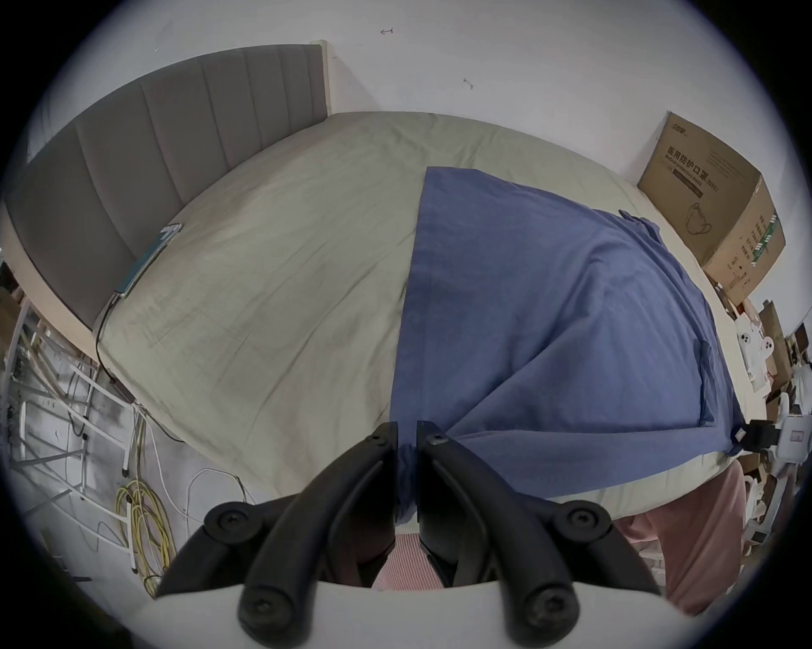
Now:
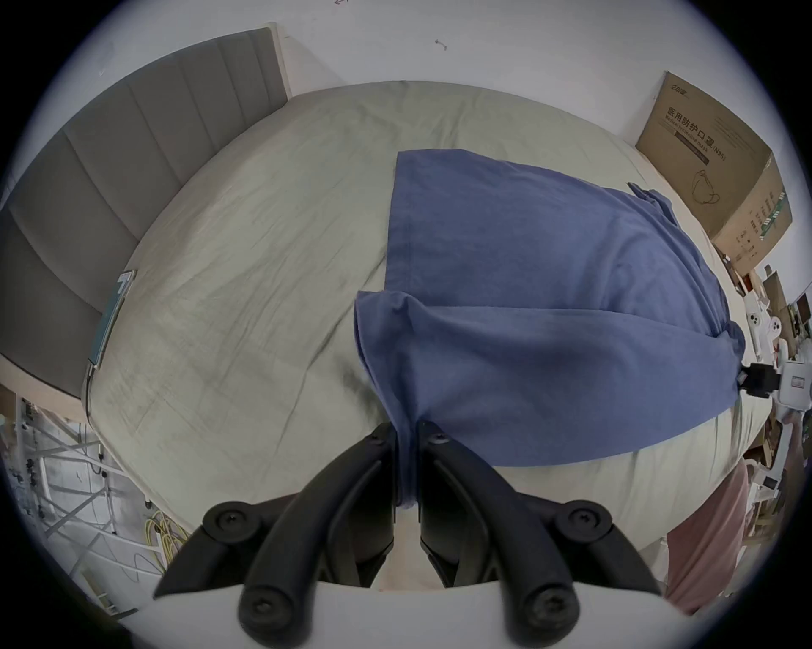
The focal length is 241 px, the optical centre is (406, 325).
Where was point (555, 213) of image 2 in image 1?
[546, 220]
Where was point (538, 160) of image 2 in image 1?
[538, 184]
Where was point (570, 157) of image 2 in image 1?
[567, 185]
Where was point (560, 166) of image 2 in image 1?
[557, 190]
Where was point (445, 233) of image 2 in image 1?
[459, 221]
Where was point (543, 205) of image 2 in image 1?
[537, 214]
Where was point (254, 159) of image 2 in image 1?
[303, 157]
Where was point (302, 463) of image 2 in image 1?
[332, 355]
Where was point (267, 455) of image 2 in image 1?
[300, 350]
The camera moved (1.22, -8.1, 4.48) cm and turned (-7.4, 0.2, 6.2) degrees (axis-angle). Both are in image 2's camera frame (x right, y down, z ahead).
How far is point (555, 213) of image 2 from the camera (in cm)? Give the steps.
Same point in image 1: (546, 220)
Lens distortion: too large to triangulate
Estimated depth ≈ 22.1 cm
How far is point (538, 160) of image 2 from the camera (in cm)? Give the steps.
Same point in image 1: (538, 184)
Lens distortion: too large to triangulate
Estimated depth ≈ 28.0 cm
